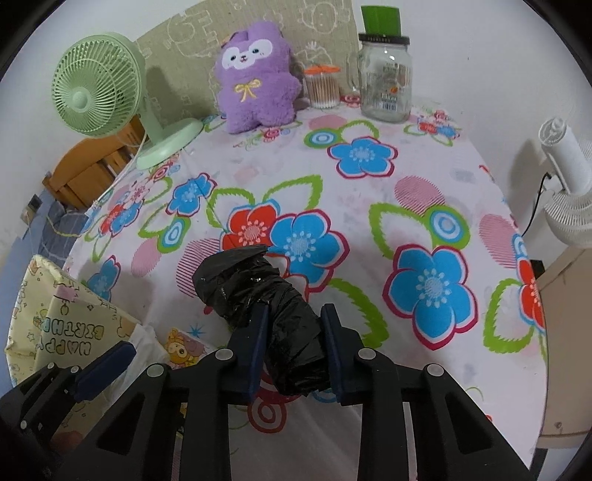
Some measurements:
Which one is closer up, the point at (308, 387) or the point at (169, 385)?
the point at (169, 385)

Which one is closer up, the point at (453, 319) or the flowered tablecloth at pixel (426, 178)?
the point at (453, 319)

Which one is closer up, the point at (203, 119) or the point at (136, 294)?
the point at (136, 294)

